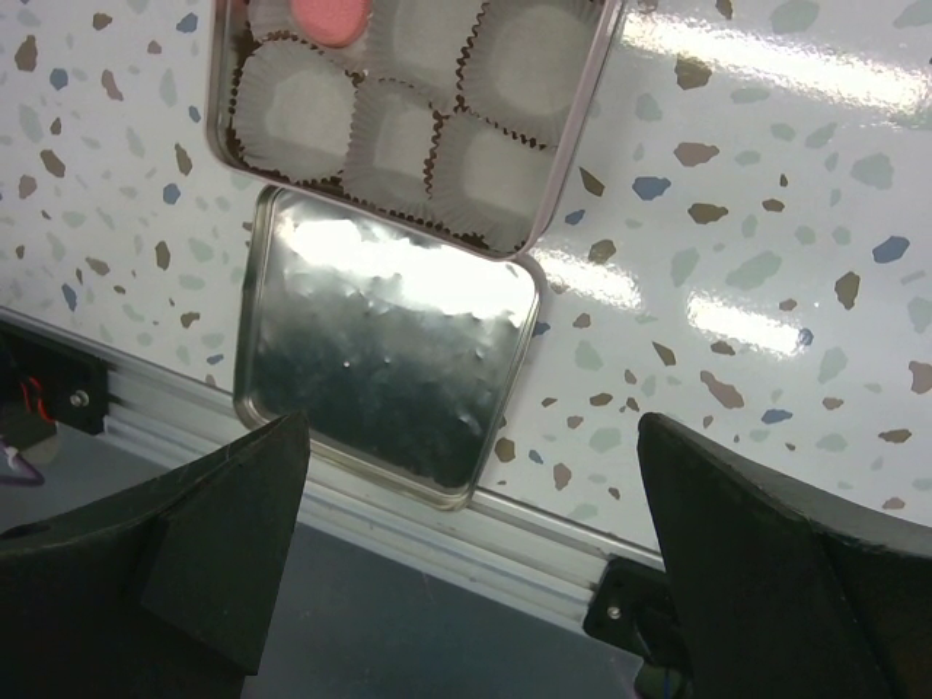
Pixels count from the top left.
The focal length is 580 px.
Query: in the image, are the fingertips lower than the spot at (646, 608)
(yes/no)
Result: No.
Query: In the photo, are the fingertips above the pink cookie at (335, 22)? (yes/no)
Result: No.
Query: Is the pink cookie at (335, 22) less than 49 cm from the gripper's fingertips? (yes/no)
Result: Yes.
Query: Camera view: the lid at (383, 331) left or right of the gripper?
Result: For the lid at (383, 331), it's left.
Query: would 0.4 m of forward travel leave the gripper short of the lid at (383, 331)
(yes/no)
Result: No.
